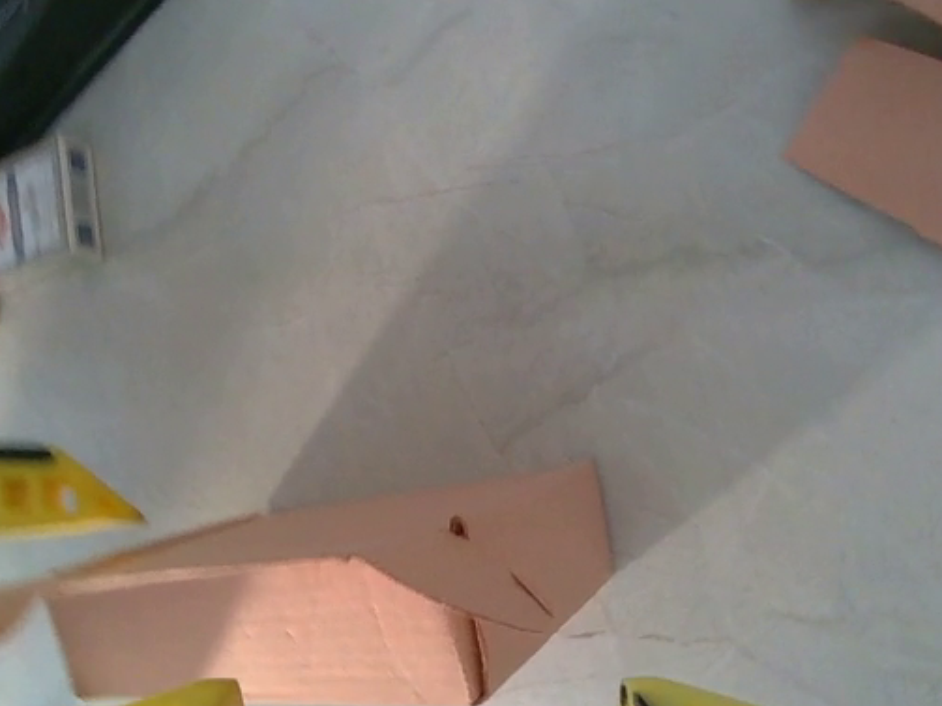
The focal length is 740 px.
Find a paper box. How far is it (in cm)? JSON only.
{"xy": [407, 624], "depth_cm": 16.4}
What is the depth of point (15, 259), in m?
0.380
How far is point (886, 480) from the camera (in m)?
0.206
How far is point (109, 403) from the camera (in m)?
0.375
